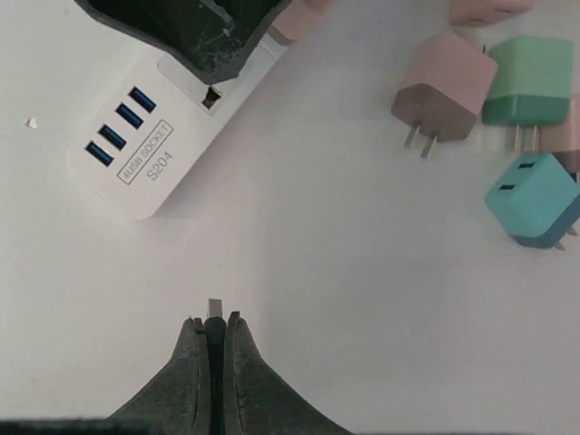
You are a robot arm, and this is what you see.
Question: Would a hand coming straight in from the right edge of the frame pass the plug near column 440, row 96's horizontal position before reaching the white power strip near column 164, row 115's?
[A] no
[B] yes
Answer: [B] yes

Question: To tow the plug over to the white power strip, which way should the robot drag it, right or left?
[A] right
[B] left
Answer: [B] left

